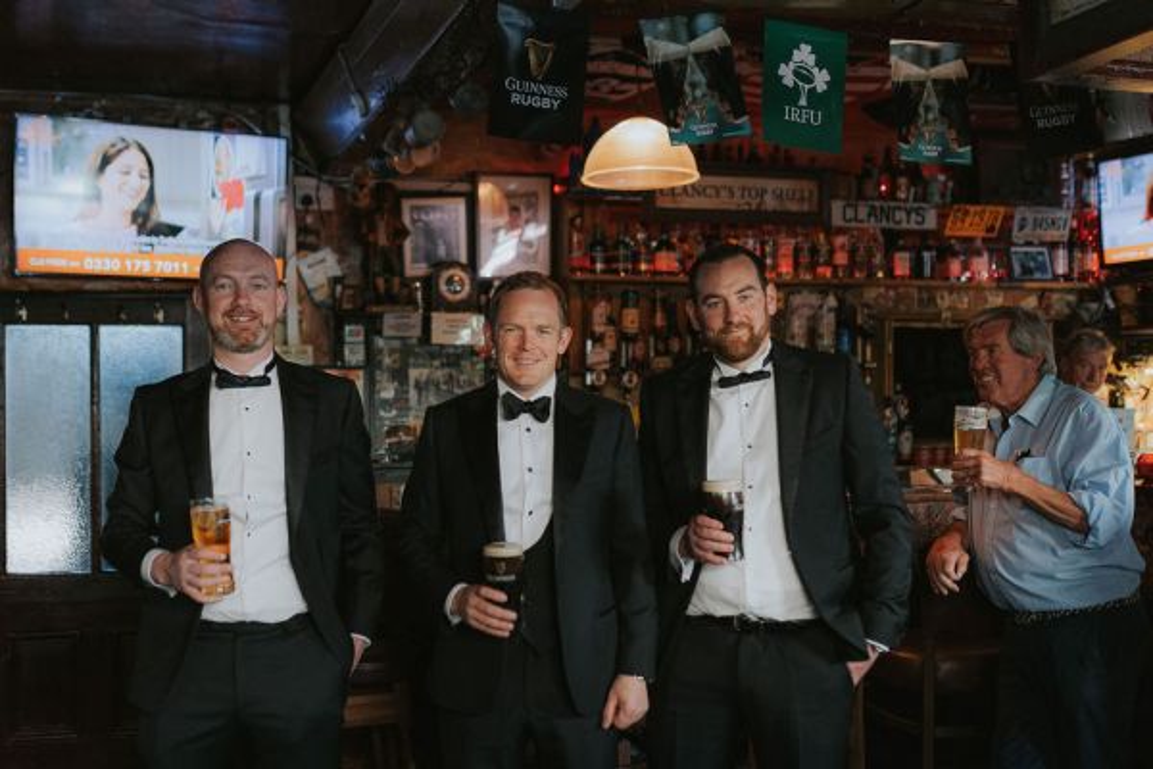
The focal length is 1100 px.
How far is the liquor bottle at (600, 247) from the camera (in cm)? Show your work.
Edge pixels: (599, 225), (599, 274)
Actual size ≈ 31.2 cm
Apparent size = 274 − 225 = 49 px
Depth = focal length × actual size / apparent size = 1100 × 31.2 / 49 = 700.4 cm
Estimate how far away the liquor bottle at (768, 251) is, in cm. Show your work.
Edge pixels: (767, 224), (768, 277)
Actual size ≈ 36.2 cm
Apparent size = √((768 − 767)² + (277 − 224)²) = 53 px
Depth = focal length × actual size / apparent size = 1100 × 36.2 / 53 = 751.3 cm
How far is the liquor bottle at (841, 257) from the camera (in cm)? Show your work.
Edge pixels: (840, 232), (841, 277)
Actual size ≈ 30.7 cm
Apparent size = √((841 − 840)² + (277 − 232)²) = 45 px
Depth = focal length × actual size / apparent size = 1100 × 30.7 / 45 = 750.4 cm
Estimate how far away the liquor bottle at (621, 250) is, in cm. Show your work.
Edge pixels: (624, 225), (622, 276)
Actual size ≈ 32.7 cm
Apparent size = √((624 − 622)² + (276 − 225)²) = 51 px
Depth = focal length × actual size / apparent size = 1100 × 32.7 / 51 = 705.3 cm
